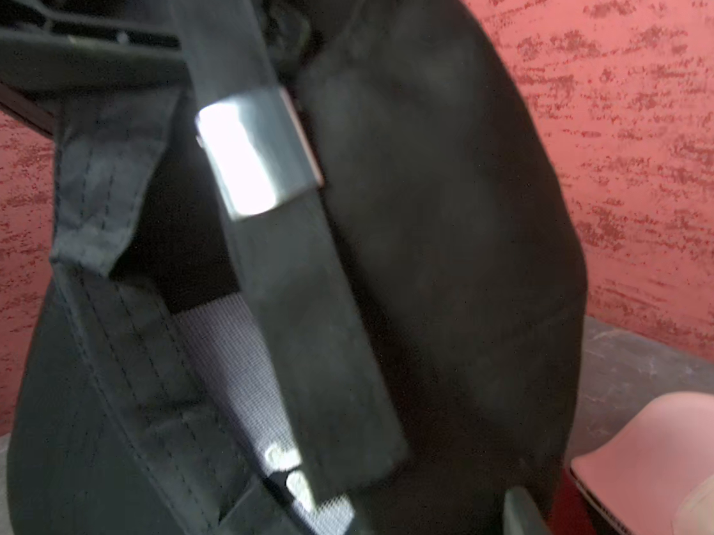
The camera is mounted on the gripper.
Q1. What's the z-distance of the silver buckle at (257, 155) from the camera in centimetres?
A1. 8.7 cm

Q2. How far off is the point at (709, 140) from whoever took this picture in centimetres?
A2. 35.4 cm

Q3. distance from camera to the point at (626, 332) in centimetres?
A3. 47.8 cm

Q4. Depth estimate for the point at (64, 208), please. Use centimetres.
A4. 15.0 cm

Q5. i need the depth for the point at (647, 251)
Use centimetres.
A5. 44.3 cm

